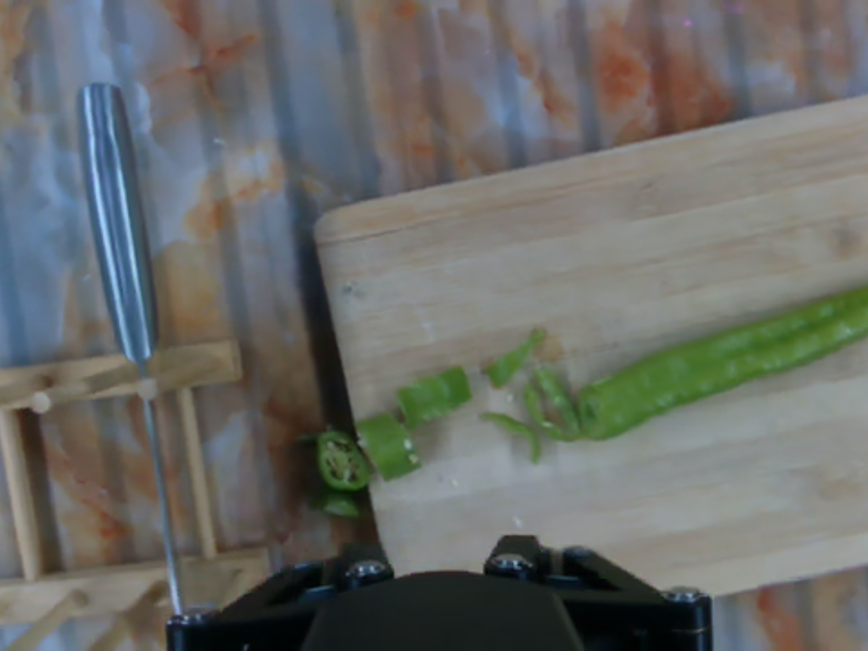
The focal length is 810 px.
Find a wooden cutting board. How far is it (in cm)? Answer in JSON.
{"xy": [677, 216], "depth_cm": 42.0}
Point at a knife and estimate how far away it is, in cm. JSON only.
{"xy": [114, 199], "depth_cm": 34.3}
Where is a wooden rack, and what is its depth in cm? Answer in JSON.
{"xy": [24, 489], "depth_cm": 44.4}
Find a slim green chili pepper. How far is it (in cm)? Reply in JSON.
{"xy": [729, 355], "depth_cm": 40.3}
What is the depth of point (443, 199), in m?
0.422
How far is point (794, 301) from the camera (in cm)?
42.1
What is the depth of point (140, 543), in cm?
44.9
